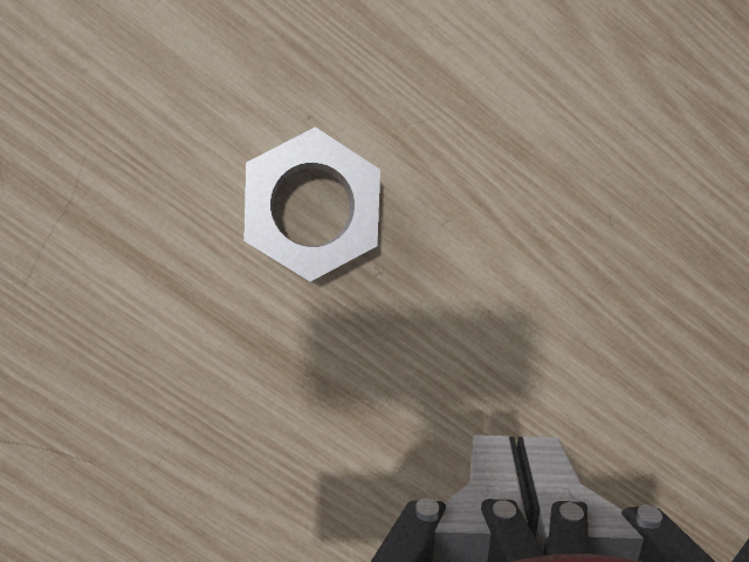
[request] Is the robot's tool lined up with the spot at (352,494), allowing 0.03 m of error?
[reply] no
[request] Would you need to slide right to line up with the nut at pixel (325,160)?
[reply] no
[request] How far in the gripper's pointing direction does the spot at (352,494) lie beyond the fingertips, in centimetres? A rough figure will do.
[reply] about 4 cm
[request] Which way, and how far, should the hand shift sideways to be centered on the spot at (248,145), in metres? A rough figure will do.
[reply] 0.08 m to the left
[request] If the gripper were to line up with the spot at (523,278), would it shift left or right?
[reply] right
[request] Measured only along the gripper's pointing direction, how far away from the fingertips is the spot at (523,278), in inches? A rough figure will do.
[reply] about 3 in
